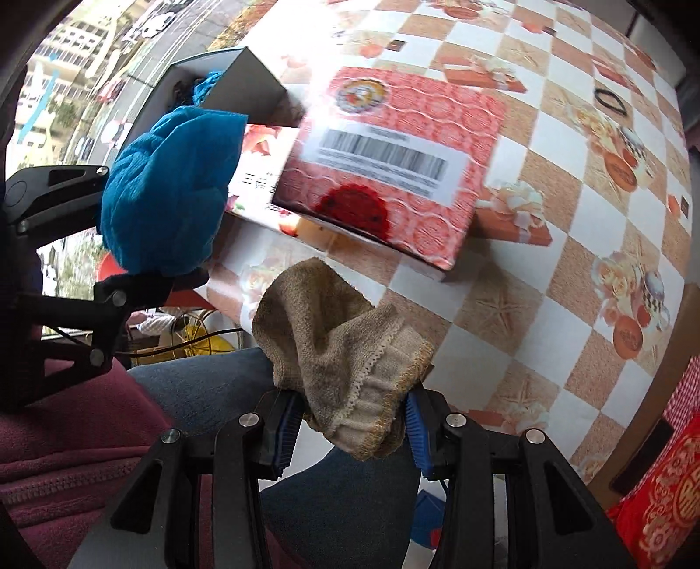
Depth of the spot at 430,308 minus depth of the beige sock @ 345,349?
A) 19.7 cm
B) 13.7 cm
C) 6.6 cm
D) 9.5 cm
B

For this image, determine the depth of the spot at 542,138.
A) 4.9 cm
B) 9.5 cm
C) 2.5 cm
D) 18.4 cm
D

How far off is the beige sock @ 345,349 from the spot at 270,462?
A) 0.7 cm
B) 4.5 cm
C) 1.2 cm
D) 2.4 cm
B

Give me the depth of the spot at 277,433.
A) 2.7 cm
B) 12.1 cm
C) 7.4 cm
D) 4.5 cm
C

